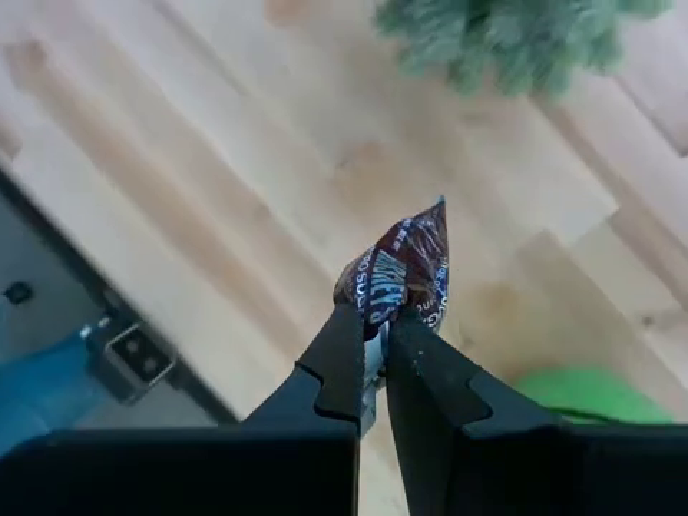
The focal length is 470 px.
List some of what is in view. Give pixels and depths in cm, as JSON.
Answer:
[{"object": "dark brown wrapped candy", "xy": [402, 268], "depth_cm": 11.7}]

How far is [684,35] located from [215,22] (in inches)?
11.49

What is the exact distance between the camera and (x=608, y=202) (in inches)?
11.77

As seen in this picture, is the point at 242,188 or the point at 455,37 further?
the point at 242,188

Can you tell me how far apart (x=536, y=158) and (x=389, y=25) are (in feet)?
0.450

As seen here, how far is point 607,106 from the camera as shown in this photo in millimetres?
287

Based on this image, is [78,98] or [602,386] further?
[78,98]

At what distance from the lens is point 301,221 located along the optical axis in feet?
1.101

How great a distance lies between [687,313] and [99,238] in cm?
42.7

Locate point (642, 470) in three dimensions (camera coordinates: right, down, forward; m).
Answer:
(0.023, 0.016, 0.036)

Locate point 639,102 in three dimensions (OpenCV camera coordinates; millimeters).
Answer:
(181, -95, 283)

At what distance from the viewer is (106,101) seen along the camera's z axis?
34.0 cm

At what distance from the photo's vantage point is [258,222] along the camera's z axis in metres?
0.341

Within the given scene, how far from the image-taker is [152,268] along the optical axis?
364mm

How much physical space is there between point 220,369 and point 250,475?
1.179ft

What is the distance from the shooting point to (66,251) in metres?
0.373

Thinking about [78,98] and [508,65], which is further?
[78,98]

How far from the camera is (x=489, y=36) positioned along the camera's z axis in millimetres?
192
